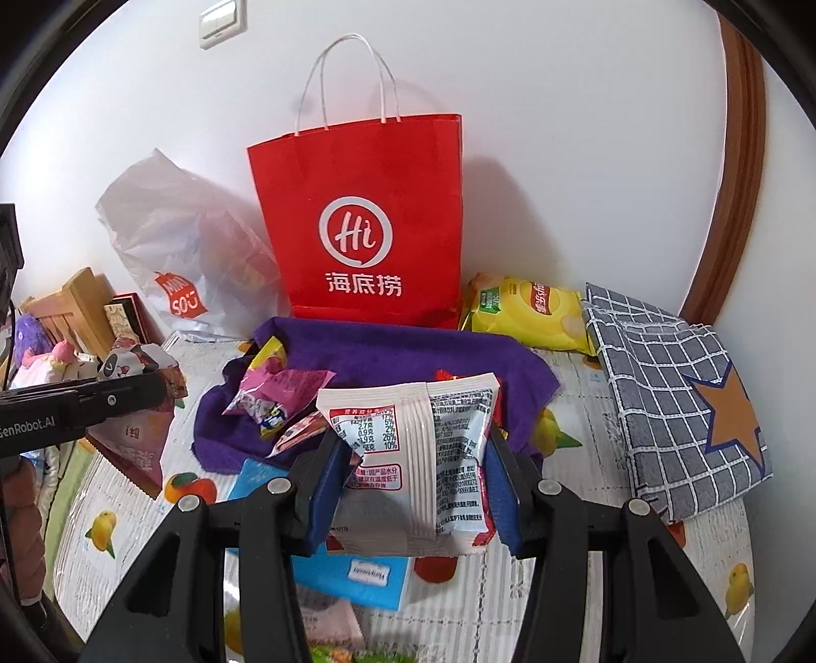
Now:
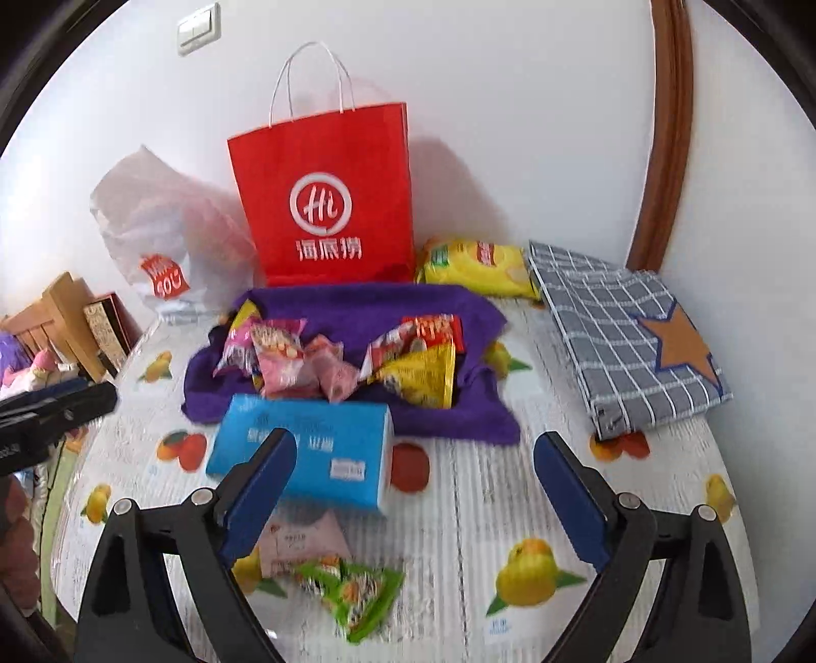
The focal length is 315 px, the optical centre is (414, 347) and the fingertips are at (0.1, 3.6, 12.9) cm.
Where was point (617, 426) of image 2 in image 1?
[661, 518]
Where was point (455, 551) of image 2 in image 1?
[473, 643]
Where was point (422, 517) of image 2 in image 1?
[443, 608]
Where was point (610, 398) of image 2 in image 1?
[659, 488]
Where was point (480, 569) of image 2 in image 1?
[495, 661]
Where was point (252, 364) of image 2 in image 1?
[263, 415]
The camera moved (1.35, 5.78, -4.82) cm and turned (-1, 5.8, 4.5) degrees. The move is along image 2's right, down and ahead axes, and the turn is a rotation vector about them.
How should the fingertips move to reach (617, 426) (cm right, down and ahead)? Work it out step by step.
Same point in image 1: (661, 518)
Lens distortion: too large to triangulate
Depth by eye: about 26.1 cm
Right of the camera: about 20.3 cm
Down from the camera: about 7.9 cm
Offset = (right, down, depth) - fingertips = (20.3, 7.9, 26.1) - (0.1, 3.6, 12.9) = (20.2, 4.3, 13.2) cm
Between the fingers? no
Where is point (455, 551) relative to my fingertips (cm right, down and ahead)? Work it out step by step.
Same point in image 1: (473, 643)
Lens distortion: too large to triangulate
Depth by eye: about 21.4 cm
Right of the camera: about 3.3 cm
Down from the camera: about 16.5 cm
Offset = (right, down, depth) - fingertips = (3.3, 16.5, 21.4) - (0.1, 3.6, 12.9) = (3.2, 12.9, 8.5) cm
Between the fingers? no
